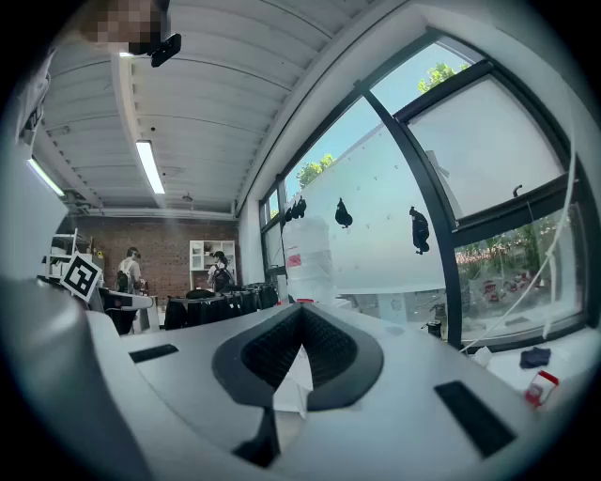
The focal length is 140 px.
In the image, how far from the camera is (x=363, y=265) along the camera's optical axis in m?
1.072

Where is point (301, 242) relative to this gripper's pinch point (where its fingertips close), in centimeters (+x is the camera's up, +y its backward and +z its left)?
(2.4, -61.0, -0.7)

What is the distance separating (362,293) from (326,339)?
1177mm

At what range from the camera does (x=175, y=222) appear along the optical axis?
9.637 ft

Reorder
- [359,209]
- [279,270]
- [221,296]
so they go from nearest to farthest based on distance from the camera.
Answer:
[221,296]
[359,209]
[279,270]

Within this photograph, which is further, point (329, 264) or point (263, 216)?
point (263, 216)

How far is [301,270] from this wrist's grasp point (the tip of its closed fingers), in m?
0.596

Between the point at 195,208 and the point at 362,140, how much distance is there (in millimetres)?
3897

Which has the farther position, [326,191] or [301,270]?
[326,191]

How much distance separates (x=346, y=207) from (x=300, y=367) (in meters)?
1.239

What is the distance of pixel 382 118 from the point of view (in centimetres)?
78.1

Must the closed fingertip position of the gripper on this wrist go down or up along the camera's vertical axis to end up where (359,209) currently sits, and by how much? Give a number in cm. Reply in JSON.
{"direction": "up", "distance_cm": 27.7}

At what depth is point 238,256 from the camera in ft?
11.491

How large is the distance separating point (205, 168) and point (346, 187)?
2.528 m

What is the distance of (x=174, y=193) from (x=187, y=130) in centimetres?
191.2

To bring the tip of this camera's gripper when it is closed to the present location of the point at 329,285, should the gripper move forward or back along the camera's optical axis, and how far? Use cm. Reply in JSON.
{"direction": "forward", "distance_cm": 57.4}

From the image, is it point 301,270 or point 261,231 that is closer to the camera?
point 301,270

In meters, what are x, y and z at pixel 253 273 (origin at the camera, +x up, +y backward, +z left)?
(-0.725, -2.662, 0.963)

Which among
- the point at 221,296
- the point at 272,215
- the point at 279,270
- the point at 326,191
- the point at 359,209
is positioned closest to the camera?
the point at 221,296

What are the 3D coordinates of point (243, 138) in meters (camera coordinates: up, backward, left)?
(1.486, -1.801, 0.879)

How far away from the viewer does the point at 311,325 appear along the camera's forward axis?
93 millimetres

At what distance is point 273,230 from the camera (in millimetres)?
2505

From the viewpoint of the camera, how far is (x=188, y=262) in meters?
2.908

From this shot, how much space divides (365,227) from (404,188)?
0.406m

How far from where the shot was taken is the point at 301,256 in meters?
0.703

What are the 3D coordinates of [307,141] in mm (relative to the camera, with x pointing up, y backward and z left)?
(1260, -1662, -73)

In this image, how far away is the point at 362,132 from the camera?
104.3 cm
